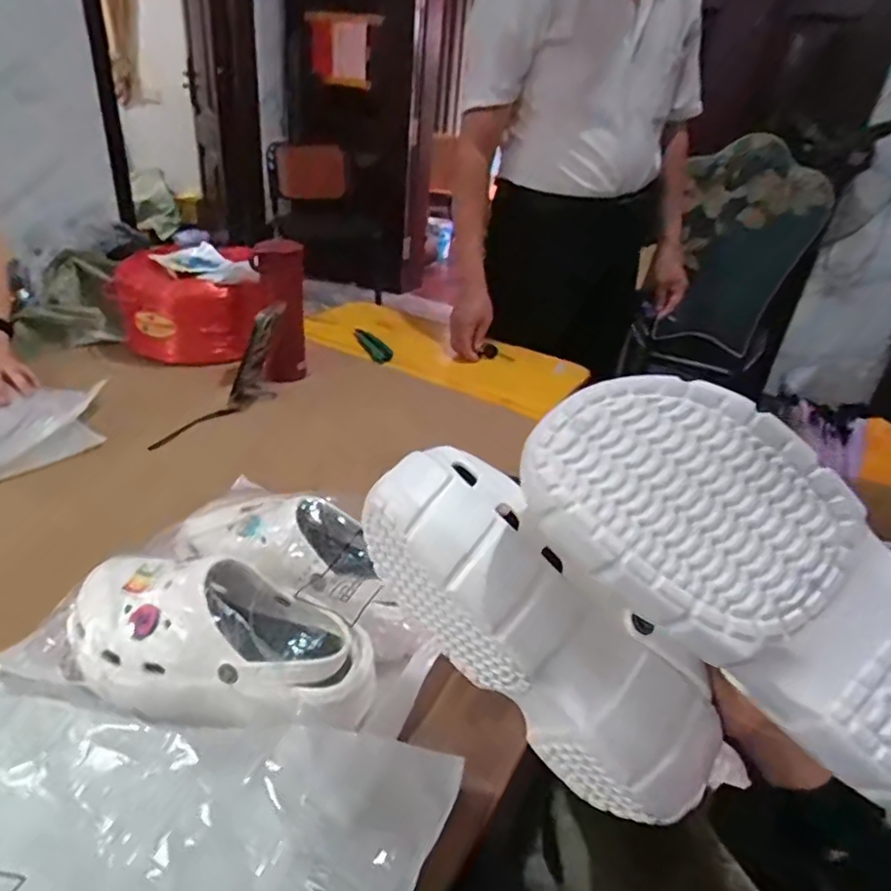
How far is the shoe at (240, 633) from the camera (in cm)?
48.4
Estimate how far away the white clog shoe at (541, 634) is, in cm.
36.1
